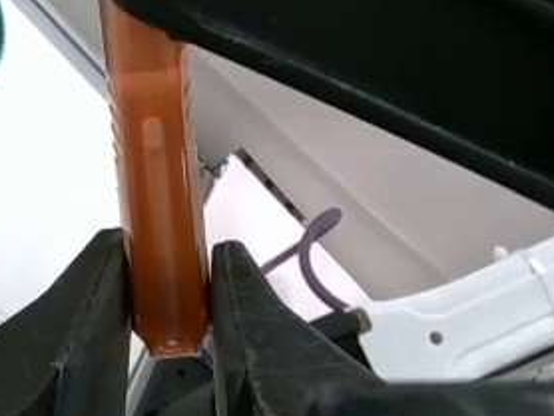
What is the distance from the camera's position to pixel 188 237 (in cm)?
12.2

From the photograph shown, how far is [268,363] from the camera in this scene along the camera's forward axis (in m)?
0.086

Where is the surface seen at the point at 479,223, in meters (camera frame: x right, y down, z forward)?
(0.178, 0.013, 0.717)

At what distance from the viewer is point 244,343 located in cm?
9.2

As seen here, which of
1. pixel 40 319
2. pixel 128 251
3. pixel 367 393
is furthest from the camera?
pixel 128 251

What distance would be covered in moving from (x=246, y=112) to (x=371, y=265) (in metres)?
0.191

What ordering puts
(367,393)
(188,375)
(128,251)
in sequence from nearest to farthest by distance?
1. (367,393)
2. (128,251)
3. (188,375)

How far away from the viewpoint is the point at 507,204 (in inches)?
27.82

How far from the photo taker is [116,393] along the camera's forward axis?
104 mm

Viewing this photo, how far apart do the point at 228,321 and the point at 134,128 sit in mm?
33

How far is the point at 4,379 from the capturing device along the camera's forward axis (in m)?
0.080

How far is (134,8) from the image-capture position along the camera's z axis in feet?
0.331

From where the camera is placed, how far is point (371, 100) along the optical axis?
0.110 m

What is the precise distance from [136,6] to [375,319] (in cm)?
31.0

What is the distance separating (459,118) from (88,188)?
1.438 ft

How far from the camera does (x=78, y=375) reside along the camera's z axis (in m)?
0.083

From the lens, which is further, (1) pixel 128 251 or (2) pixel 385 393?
(1) pixel 128 251

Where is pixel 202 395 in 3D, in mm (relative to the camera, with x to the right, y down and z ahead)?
(-42, 103, 435)

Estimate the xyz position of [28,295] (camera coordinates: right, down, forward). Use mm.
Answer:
(-143, 50, 440)

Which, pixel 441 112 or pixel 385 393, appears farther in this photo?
pixel 441 112

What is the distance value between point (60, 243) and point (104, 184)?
0.241ft

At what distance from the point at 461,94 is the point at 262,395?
0.190 feet

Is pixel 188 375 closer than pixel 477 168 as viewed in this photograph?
No
